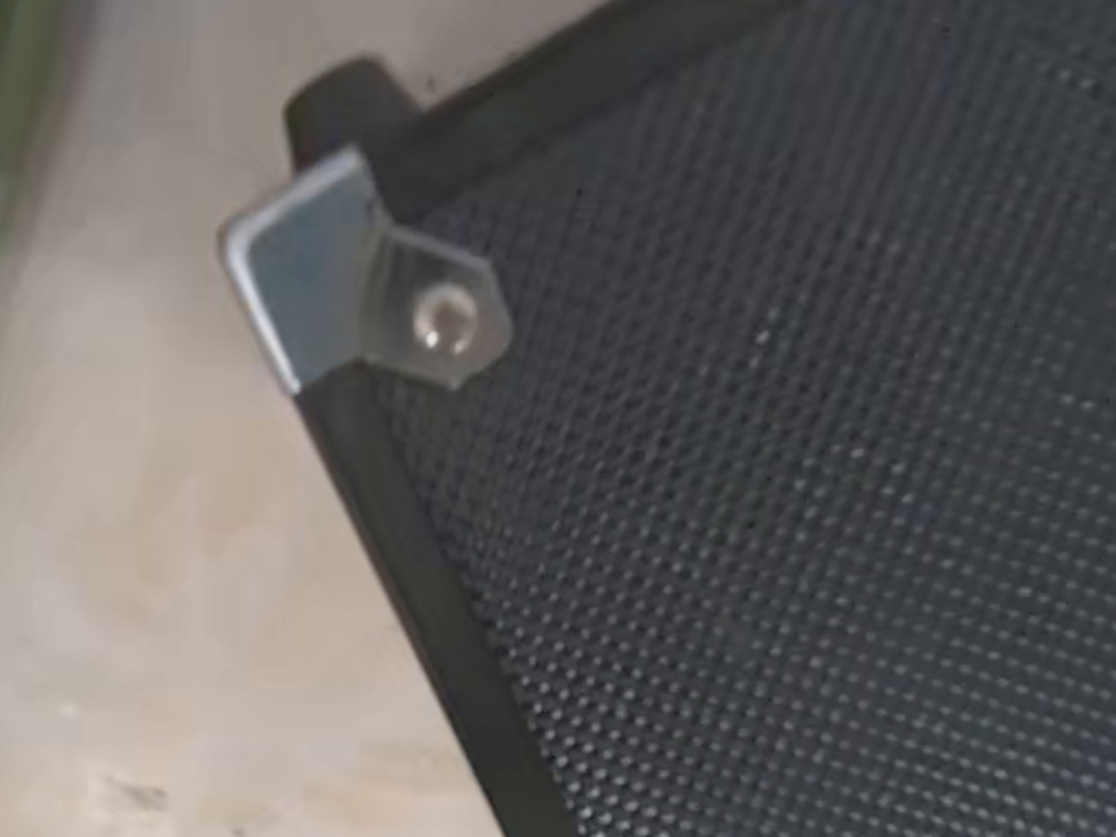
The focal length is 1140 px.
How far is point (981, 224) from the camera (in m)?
0.10
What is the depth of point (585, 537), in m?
0.11
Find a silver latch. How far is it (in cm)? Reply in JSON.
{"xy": [349, 288], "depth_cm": 10.3}
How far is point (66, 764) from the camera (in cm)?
18.1
